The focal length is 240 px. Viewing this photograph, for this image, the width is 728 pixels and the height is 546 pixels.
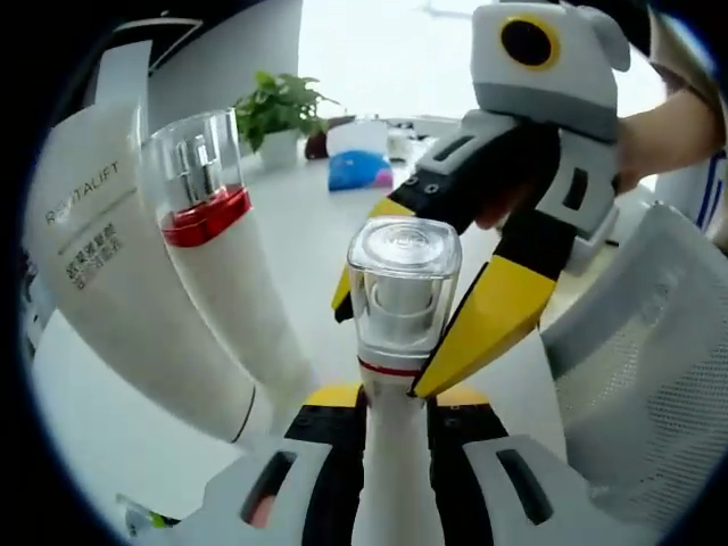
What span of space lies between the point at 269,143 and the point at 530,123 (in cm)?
77.7

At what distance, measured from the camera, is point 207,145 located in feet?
0.20

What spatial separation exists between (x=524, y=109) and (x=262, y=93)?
821 mm

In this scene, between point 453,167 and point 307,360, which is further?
point 307,360

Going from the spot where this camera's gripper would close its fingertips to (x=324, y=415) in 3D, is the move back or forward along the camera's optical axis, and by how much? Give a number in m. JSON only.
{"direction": "back", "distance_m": 0.046}

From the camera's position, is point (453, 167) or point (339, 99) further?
point (339, 99)

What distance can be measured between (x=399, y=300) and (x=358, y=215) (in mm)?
315

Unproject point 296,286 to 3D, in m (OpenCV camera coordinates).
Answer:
(-0.092, 0.006, 0.231)

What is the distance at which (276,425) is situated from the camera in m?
0.12

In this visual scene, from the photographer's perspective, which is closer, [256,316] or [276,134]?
[256,316]

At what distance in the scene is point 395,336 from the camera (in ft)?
0.23

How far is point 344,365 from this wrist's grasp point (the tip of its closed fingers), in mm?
51

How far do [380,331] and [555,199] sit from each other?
0.07 meters

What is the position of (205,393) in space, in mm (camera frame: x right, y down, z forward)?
(-77, 48, 72)

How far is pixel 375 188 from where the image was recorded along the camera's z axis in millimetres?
460

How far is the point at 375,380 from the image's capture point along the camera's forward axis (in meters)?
0.08

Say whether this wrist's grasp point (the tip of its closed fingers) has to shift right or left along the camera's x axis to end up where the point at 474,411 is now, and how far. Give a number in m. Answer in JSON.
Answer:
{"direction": "right", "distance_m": 0.035}

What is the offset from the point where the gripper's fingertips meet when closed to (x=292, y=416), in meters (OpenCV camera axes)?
(-0.059, 0.039, 0.007)

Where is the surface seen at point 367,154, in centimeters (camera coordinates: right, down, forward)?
(-3.9, -25.3, 43.7)

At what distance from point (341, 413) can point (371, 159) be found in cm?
46.0

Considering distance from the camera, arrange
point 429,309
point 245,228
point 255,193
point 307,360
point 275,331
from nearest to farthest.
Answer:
point 429,309 < point 245,228 < point 275,331 < point 307,360 < point 255,193

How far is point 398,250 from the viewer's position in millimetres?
65

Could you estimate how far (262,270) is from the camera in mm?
104

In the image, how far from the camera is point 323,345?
0.18 m

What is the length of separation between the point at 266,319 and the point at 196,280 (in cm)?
4.5

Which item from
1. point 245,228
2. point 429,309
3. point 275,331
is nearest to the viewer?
point 429,309

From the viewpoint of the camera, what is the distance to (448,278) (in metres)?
0.06
